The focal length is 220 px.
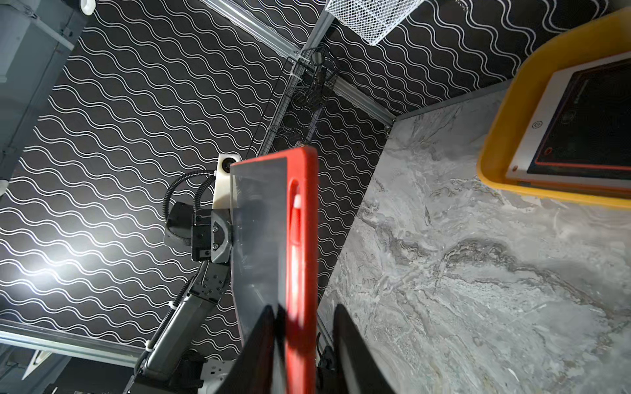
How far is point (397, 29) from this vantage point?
1.694ft

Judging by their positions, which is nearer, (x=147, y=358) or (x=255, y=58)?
(x=147, y=358)

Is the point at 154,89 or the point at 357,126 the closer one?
the point at 154,89

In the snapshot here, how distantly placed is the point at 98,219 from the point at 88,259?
11.4 centimetres

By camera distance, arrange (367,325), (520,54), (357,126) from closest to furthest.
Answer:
(520,54) → (367,325) → (357,126)

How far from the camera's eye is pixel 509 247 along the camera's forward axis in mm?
361

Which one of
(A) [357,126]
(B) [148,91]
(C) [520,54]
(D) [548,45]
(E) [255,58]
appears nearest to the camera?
(D) [548,45]

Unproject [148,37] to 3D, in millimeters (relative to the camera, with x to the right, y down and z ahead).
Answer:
(-461, -422, 639)

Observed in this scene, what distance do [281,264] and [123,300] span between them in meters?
0.854

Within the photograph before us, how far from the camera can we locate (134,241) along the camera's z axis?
0.671 meters

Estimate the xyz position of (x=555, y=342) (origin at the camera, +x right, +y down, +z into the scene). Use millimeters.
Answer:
(315, 176, 279)

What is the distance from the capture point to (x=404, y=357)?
1.468 feet

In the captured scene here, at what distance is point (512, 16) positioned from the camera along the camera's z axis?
0.387 metres

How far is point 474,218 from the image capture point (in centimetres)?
42.9

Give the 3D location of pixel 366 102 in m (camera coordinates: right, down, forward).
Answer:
(0.222, -0.321, 0.829)

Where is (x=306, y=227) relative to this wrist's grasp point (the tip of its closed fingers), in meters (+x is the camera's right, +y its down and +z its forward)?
(-0.001, -0.041, -0.027)

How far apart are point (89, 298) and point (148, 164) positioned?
0.405m

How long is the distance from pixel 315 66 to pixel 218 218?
0.525 m

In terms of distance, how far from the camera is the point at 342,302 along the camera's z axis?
69.2cm

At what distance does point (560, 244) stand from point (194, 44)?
933 mm

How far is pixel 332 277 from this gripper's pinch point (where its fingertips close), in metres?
0.754

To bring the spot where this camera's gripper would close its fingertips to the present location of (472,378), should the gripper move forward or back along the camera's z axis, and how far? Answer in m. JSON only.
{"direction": "forward", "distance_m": 0.244}

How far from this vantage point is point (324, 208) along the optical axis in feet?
2.762

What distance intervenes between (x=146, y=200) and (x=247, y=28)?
23.39 inches

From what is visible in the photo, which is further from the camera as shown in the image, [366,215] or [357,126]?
[357,126]

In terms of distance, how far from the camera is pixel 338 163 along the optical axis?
0.845m

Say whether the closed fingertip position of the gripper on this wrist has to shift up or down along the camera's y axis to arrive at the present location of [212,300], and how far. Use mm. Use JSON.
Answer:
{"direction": "down", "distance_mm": 130}
